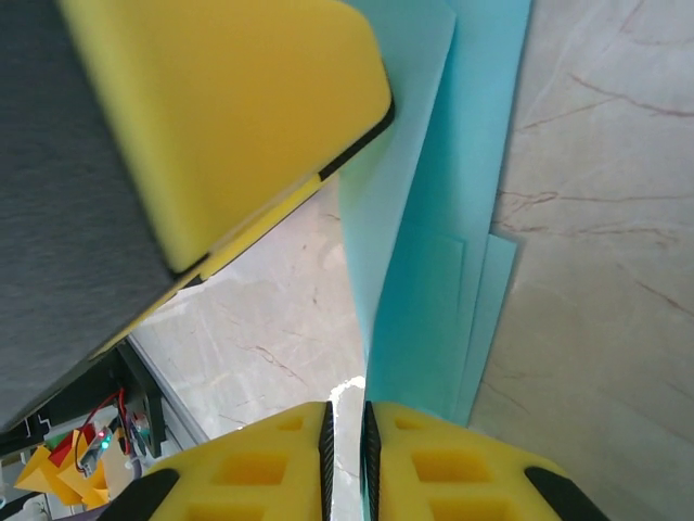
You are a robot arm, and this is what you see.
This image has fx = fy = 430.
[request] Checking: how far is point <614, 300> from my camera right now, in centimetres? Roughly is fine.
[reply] About 7 cm from the camera.
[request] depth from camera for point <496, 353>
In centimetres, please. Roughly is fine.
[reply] Roughly 9 cm from the viewpoint.
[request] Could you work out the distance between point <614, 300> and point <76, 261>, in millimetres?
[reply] approx 76 mm
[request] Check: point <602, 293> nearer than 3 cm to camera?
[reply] No
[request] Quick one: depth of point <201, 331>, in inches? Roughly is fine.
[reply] I'd say 9 in.
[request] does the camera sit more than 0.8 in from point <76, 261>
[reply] Yes
